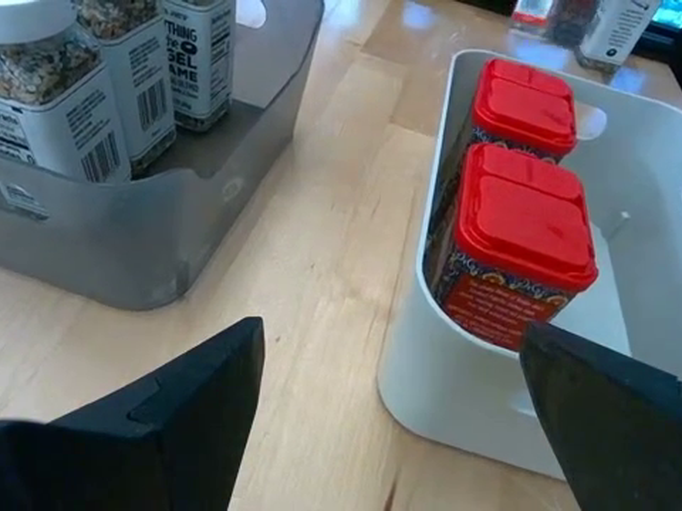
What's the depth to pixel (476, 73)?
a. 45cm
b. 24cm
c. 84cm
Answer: b
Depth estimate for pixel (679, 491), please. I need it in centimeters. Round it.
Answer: 6cm
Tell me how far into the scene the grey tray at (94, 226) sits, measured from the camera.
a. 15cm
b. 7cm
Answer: a
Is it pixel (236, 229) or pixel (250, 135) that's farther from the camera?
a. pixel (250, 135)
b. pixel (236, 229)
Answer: b
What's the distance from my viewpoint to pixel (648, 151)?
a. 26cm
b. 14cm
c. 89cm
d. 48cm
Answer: a
